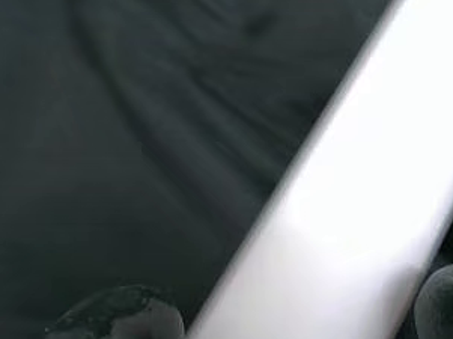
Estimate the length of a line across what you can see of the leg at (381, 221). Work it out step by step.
Actual span: about 3.3 cm
Edge pixels: (286, 174), (435, 248)
Span in the image = sqrt((435 - 286)^2 + (248 - 174)^2) = 166 px
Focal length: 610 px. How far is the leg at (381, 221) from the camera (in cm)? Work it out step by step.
Distance from the camera = focal length * actual span / span in the image = 610 * 3.3 / 166 = 12.1 cm
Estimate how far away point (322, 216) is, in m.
0.120
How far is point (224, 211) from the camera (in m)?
0.152
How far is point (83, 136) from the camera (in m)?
0.169
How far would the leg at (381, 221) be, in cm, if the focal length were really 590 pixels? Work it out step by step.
Distance from the camera = focal length * actual span / span in the image = 590 * 3.3 / 166 = 11.7 cm
